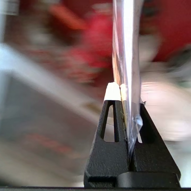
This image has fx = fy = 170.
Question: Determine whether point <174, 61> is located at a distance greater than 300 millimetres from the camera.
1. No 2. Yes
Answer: 2. Yes

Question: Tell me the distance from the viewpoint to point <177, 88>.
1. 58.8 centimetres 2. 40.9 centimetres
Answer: 2. 40.9 centimetres

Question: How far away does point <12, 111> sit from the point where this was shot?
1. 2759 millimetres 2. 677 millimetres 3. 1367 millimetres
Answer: 2. 677 millimetres

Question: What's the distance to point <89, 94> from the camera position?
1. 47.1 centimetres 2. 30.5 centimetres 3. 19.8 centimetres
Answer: 1. 47.1 centimetres

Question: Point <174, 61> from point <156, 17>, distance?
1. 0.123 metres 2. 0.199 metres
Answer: 1. 0.123 metres

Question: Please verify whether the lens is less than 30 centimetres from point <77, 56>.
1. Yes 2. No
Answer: 2. No

